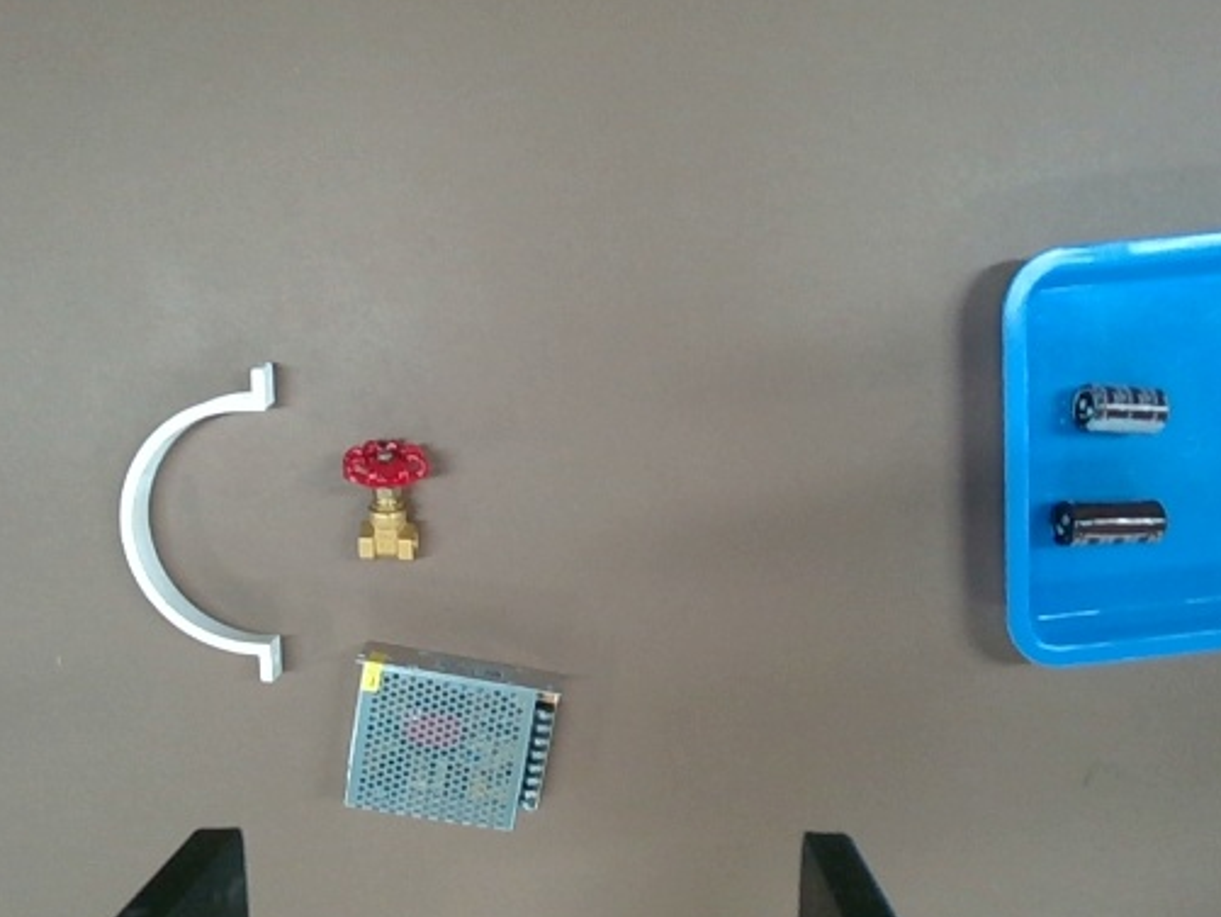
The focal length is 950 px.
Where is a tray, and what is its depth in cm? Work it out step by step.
Position in the image: (1214, 322)
Edge pixels: (1176, 239), (1181, 652)
Size in pixels = √((1181 - 1176)² + (652 - 239)²) = 413 px
Physical size ≈ 26.2 cm
Depth = focal length · physical size / size in pixels = 950 · 26.2 / 413 = 60.3 cm
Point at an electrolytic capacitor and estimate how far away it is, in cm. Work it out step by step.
Position in the image: (1086, 524)
Edge pixels: (1051, 522), (1166, 522)
Size in pixels = 1166 - 1051 = 115 px
Physical size ≈ 6.9 cm
Depth = focal length · physical size / size in pixels = 950 · 6.9 / 115 = 57.0 cm
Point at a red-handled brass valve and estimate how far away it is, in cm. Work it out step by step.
Position in the image: (383, 468)
Edge pixels: (386, 441), (386, 555)
Size in pixels = 555 - 441 = 114 px
Physical size ≈ 7.1 cm
Depth = focal length · physical size / size in pixels = 950 · 7.1 / 114 = 59.2 cm
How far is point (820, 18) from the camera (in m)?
0.559
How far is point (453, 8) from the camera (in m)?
0.551
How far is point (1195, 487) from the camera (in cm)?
61.9
